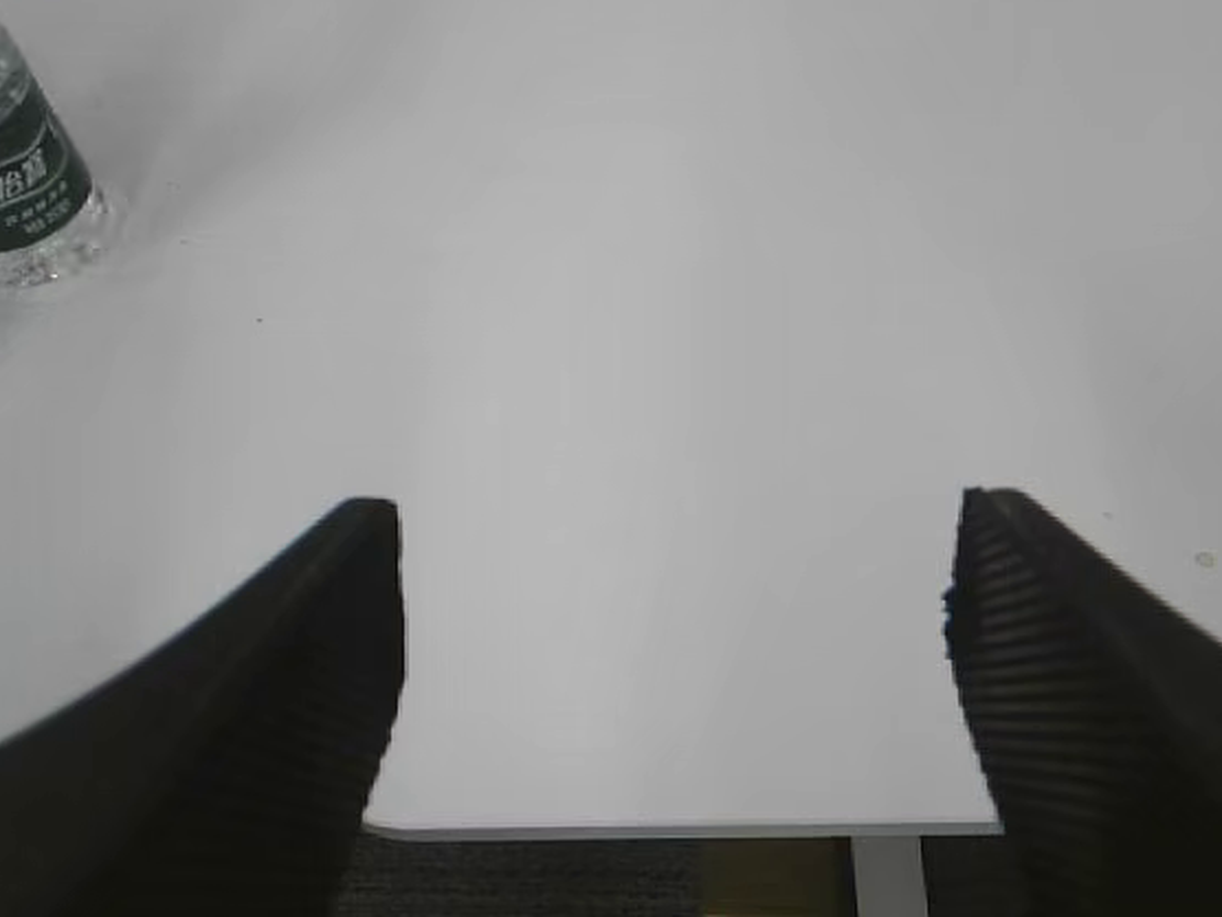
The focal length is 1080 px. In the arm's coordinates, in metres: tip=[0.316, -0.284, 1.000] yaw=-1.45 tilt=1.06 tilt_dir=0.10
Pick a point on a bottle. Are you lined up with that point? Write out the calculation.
Bottle: at (29, 181)
Where the gripper would land if lowered vertically: below the picture
Offset right in the picture ≈ -0.229 m
Offset up in the picture ≈ 0.243 m
Picture right, in the arm's axes = (cos(yaw), sin(yaw)) = (cos(-1.45), sin(-1.45)) = (0.121, -0.993)
Picture up, in the arm's axes = (-sin(yaw), cos(yaw)) = (0.993, 0.121)
Move = offset right · picture right + offset up · picture up = -0.229 · (0.121, -0.993) + 0.243 · (0.993, 0.121) = (0.214, 0.257) m
Goal = tip + move = (0.316, -0.284) + (0.214, 0.257) = (0.530, -0.027) m
Length of the move = √(0.214² + 0.257²) = 0.334 m
Lined up (within 0.02 m)? 0.334 ≥ 0.02, so no
